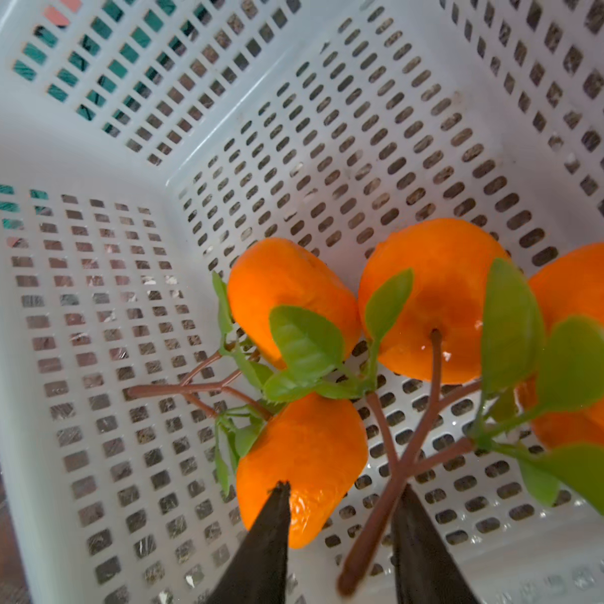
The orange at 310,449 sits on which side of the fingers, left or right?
Left.
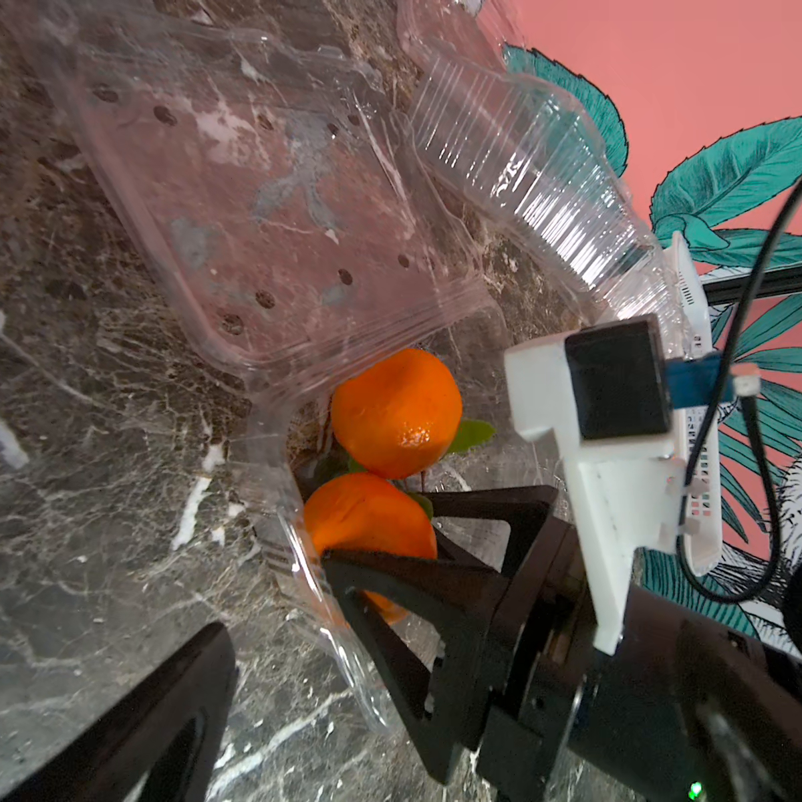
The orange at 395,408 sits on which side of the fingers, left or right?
Left.
